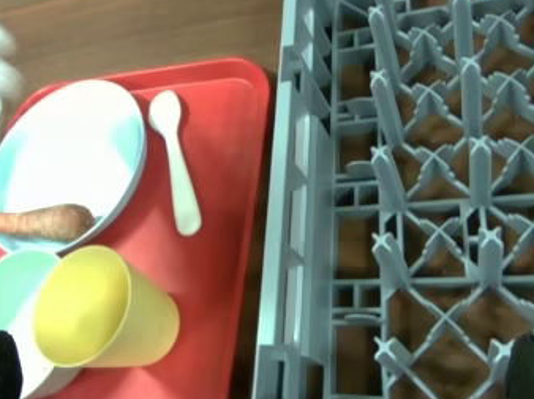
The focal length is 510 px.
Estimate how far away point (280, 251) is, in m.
0.278
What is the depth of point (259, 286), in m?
0.373
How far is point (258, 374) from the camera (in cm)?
25.4
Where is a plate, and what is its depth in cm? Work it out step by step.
Location: (70, 156)
Endpoints: (5, 250), (125, 90)
Apparent span = √((125 − 5)² + (250 − 90)²) = 200 px
Physical span ≈ 18.3 cm
Distance = focal length × physical span ÷ apparent span = 510 × 18.3 ÷ 200 = 46.7 cm
